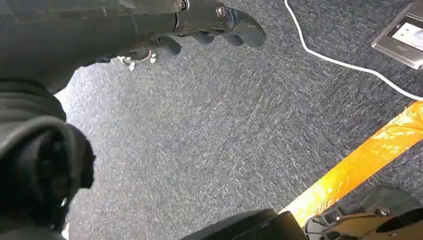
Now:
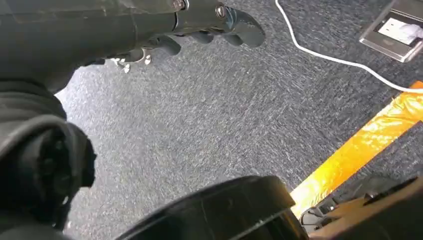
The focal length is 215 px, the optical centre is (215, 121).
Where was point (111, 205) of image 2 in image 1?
[114, 203]
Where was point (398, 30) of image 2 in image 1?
[414, 35]
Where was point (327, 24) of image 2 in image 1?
[338, 28]
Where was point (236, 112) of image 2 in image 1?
[241, 114]
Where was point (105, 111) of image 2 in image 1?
[110, 108]
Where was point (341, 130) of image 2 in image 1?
[350, 137]
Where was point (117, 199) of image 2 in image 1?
[120, 197]
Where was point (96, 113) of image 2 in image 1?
[101, 110]
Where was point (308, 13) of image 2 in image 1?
[318, 15]
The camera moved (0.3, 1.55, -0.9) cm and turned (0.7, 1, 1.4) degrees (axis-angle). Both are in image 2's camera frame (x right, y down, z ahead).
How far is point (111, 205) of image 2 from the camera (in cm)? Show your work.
Same point in image 1: (114, 203)
Lens distortion: small
Without the rotation = (114, 203) rotated by (-0.7, -1, -1.4) degrees = (111, 209)
Shift in y = 209 - 205 = 4 px, too small to triangulate
Estimated depth: about 104.8 cm
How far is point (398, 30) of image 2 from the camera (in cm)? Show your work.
Same point in image 1: (414, 35)
Lens distortion: small
Without the rotation = (414, 35) rotated by (-0.7, -1, -1.4) degrees = (404, 35)
Shift in x = 404 - 398 = 6 px, too small to triangulate
Estimated depth: about 46.2 cm
